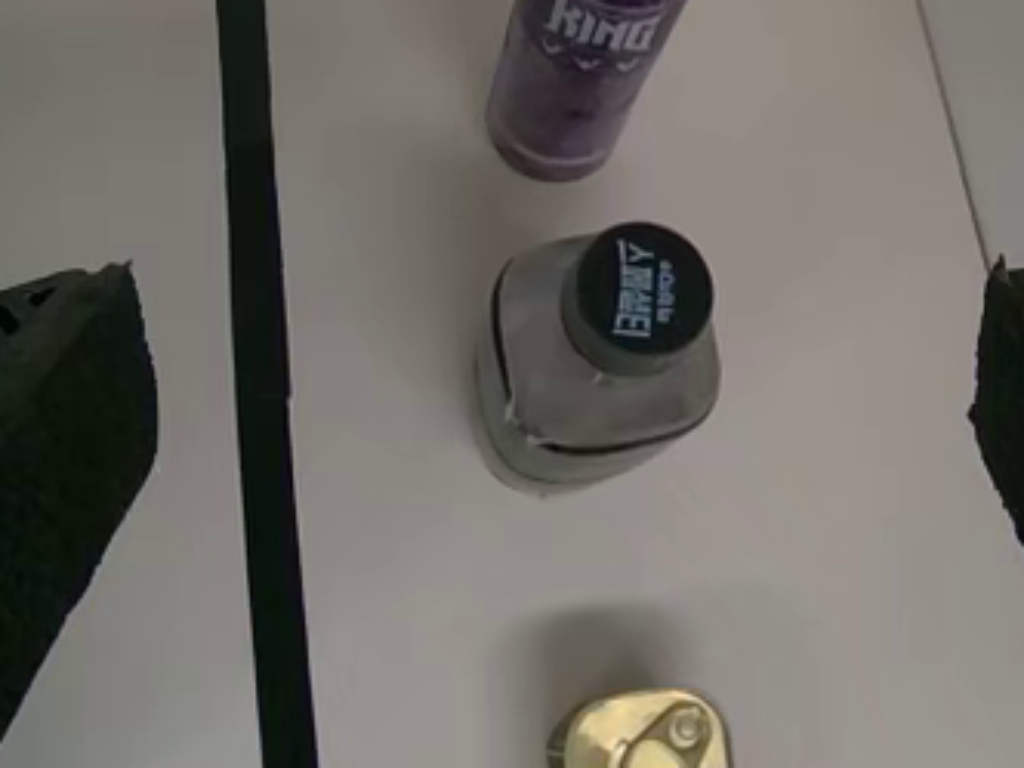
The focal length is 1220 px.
Operator: gripper aperture needed for the cap at (640, 282) (cm)?
Robot: Around 4.2cm.
Operator: please estimate depth for the cap at (640, 282)
Report lengths in cm.
Robot: Around 32.6cm.
